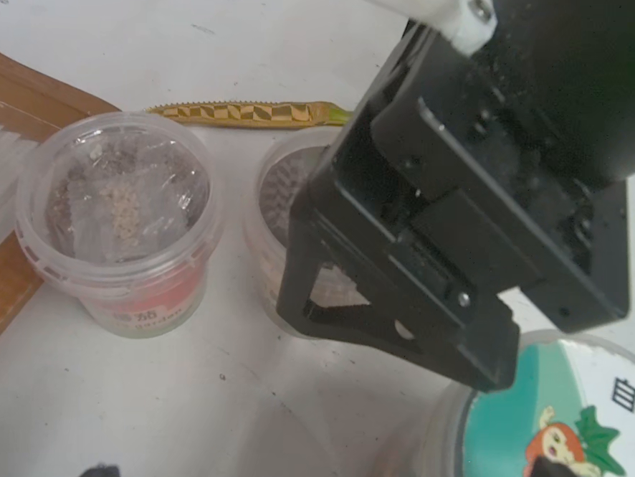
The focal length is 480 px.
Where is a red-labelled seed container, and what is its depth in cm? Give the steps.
Location: (119, 191)
Opposite edges: (17, 190), (214, 247)
Size in the image = √((214 - 17)² + (247 - 190)²) = 205 px
Actual size ≈ 6.7 cm
Depth = focal length × actual size / size in the image = 480 × 6.7 / 205 = 15.7 cm
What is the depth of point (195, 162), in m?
0.18
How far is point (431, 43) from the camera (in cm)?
10.2
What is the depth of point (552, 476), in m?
0.08
